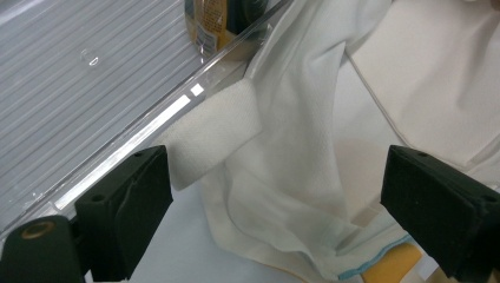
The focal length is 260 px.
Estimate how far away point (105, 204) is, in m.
0.060
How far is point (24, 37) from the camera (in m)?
0.186
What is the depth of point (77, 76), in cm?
19.2
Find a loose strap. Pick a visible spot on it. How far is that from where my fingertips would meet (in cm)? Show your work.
Where the fingertips would meet: pixel (271, 158), depth ≈ 11.4 cm
Loose strap: pixel (209, 132), depth ≈ 10.1 cm
Forward = object depth - fingertip depth = 10.1 - 11.4 = -1.3 cm
Right of the fingertips ≈ -2.6 cm
Down from the fingertips ≈ -1.1 cm
Straight-line distance = √(forward² + right² + down²) = √((-1.3)² + (-2.6)² + (-1.1)²) = 3.1 cm
